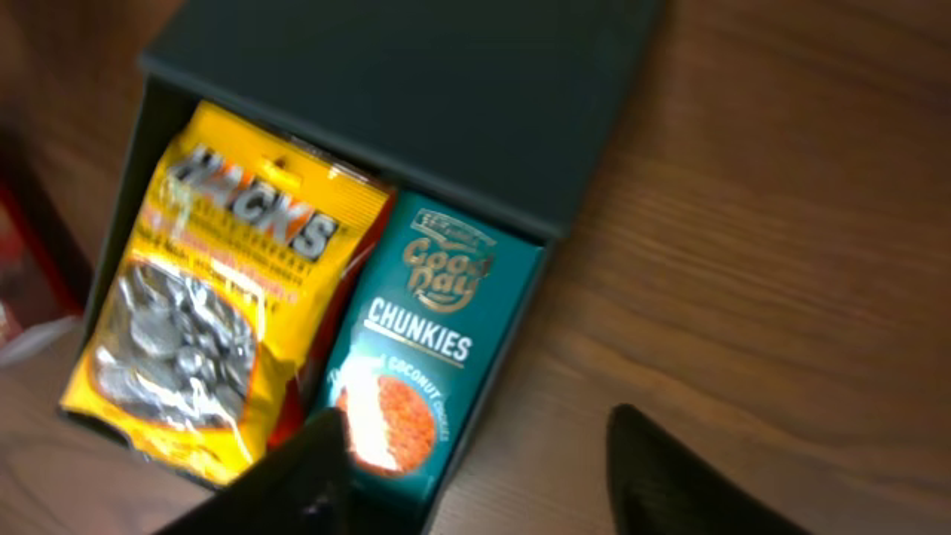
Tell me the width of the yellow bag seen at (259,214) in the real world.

Around 9.5 centimeters, I'd say.

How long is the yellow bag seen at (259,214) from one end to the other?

Around 16.8 centimeters long.

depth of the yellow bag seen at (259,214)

Roughly 22.1 centimeters.

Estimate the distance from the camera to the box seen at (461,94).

Somewhere near 20.5 centimeters.

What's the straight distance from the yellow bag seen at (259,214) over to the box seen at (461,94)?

roughly 10.7 centimeters

